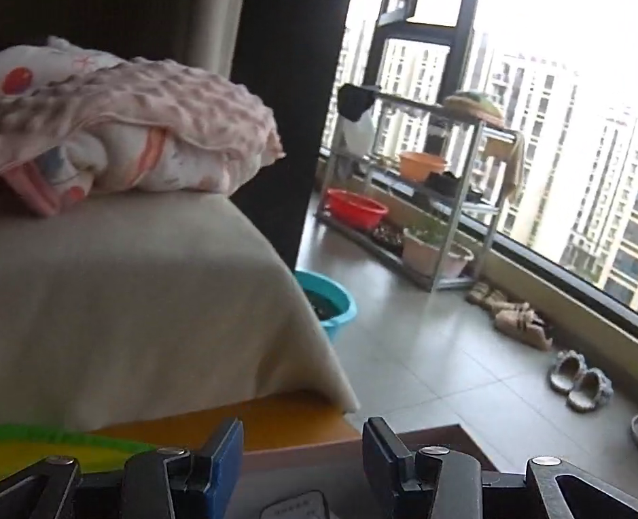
Could you figure out which of the spot at 394,467 and the spot at 483,83 is farther away?
The spot at 483,83 is further.
From the camera, how far is the spot at 30,341?
I'd say 271 millimeters.
Need the farther of the spot at 75,390 and the spot at 581,30 from the camera.
The spot at 581,30 is further away.
Which one is closer up, the spot at 566,191 or the spot at 5,207?
That would be the spot at 5,207.
Estimate the real-world distance between the spot at 30,341 and the spot at 566,191.
Just about 2320 millimeters.
Work out how far the spot at 394,467 is from the spot at 483,83.
Just about 2606 millimeters.
